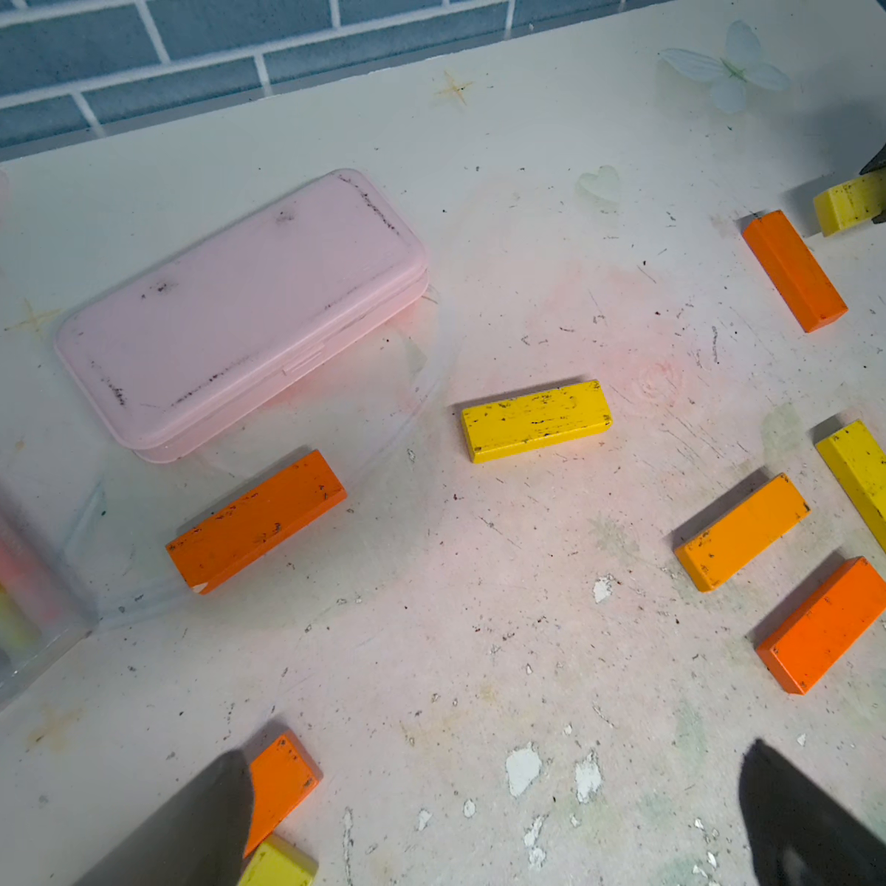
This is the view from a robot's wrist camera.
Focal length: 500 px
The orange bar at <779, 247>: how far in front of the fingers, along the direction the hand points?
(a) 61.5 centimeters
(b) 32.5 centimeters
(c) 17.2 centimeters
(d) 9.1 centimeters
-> b
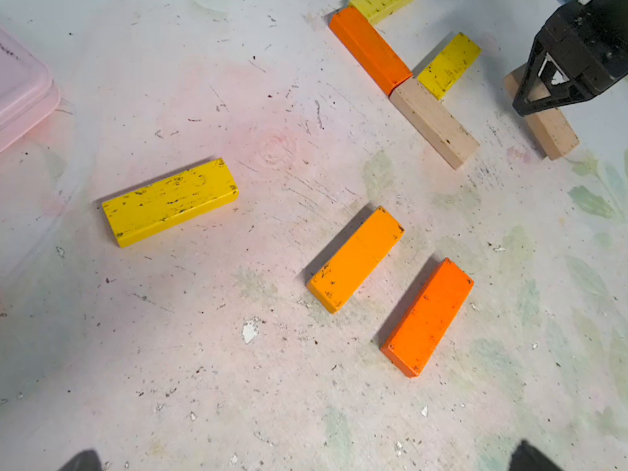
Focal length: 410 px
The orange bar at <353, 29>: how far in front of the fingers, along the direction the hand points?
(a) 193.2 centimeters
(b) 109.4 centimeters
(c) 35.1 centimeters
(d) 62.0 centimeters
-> c
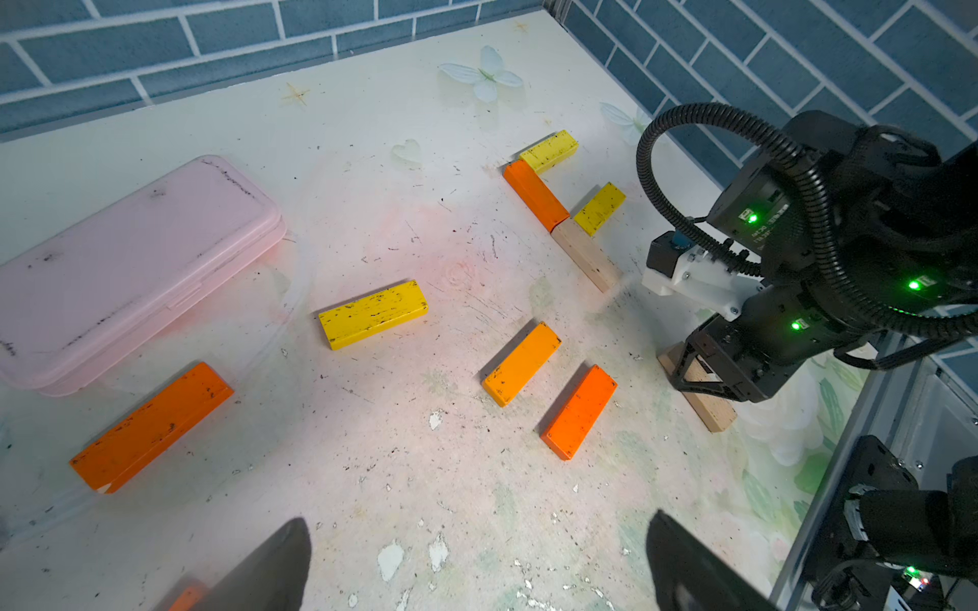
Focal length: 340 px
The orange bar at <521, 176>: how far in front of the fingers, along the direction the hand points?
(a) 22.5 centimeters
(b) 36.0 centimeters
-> b
